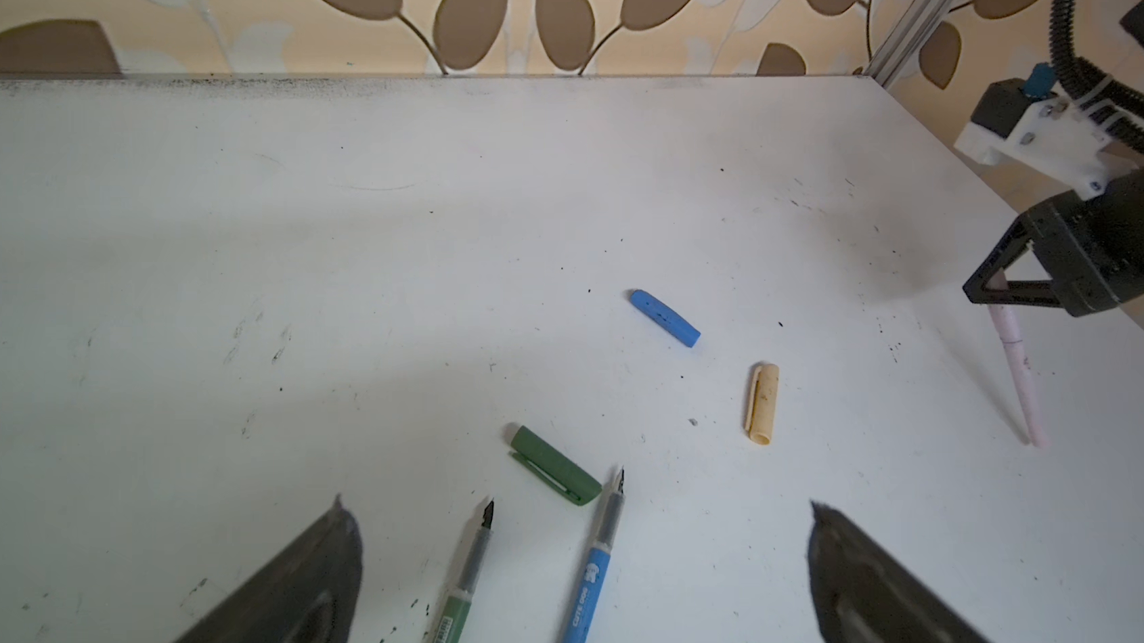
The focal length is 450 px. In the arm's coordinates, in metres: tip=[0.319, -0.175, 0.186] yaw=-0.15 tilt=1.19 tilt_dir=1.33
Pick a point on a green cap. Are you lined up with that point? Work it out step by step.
Green cap: pixel (555, 466)
Going straight down, the gripper lands at: (503, 632)
Offset right in the image ≈ 0.021 m
Offset up in the image ≈ 0.072 m
Image right, in the arm's axes = (cos(yaw), sin(yaw)) = (cos(-0.15), sin(-0.15)) = (0.989, -0.149)
Image up, in the arm's axes = (-sin(yaw), cos(yaw)) = (0.149, 0.989)
Move = offset right × image right + offset up × image up = 0.021 × (0.989, -0.149) + 0.072 × (0.149, 0.989) = (0.031, 0.068) m
Target = tip + move = (0.319, -0.175) + (0.031, 0.068) = (0.350, -0.107) m
Length of the move = √(0.031² + 0.068²) = 0.075 m
Lined up (within 0.02 m)? 0.075 ≥ 0.02, so no
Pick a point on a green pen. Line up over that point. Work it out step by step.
Green pen: pixel (460, 597)
Going straight down, the gripper lands at: (503, 632)
Offset right in the image ≈ -0.022 m
Offset up in the image ≈ 0.012 m
Image right, in the arm's axes = (cos(yaw), sin(yaw)) = (cos(-0.15), sin(-0.15)) = (0.989, -0.149)
Image up, in the arm's axes = (-sin(yaw), cos(yaw)) = (0.149, 0.989)
Move = offset right × image right + offset up × image up = -0.022 × (0.989, -0.149) + 0.012 × (0.149, 0.989) = (-0.020, 0.015) m
Target = tip + move = (0.319, -0.175) + (-0.020, 0.015) = (0.299, -0.160) m
Length of the move = √((-0.020)² + 0.015²) = 0.025 m
Lined up before moving (within 0.02 m)? 0.025 ≥ 0.02, so no
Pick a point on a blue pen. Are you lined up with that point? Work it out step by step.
Blue pen: pixel (587, 590)
Going straight down, the gripper lands at: (503, 632)
Offset right in the image ≈ 0.040 m
Offset up in the image ≈ 0.016 m
Image right, in the arm's axes = (cos(yaw), sin(yaw)) = (cos(-0.15), sin(-0.15)) = (0.989, -0.149)
Image up, in the arm's axes = (-sin(yaw), cos(yaw)) = (0.149, 0.989)
Move = offset right × image right + offset up × image up = 0.040 × (0.989, -0.149) + 0.016 × (0.149, 0.989) = (0.042, 0.010) m
Target = tip + move = (0.319, -0.175) + (0.042, 0.010) = (0.361, -0.165) m
Length of the move = √(0.042² + 0.010²) = 0.043 m
Lined up (within 0.02 m)? 0.043 ≥ 0.02, so no
